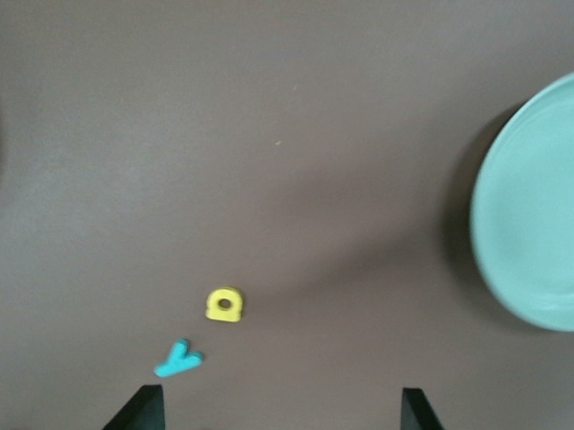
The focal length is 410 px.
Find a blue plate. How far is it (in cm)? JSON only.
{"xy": [556, 209], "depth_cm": 32.0}
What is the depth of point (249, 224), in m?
0.302
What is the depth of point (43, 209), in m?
0.284
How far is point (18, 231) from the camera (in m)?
0.286
